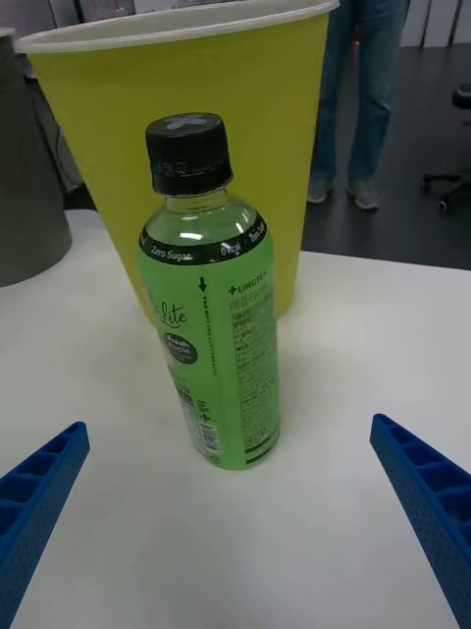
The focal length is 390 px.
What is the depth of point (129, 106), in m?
0.209
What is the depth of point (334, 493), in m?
0.233
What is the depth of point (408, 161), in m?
2.279
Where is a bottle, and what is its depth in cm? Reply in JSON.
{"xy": [210, 296], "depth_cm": 15.6}
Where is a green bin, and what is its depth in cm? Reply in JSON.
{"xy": [260, 128], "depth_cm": 22.5}
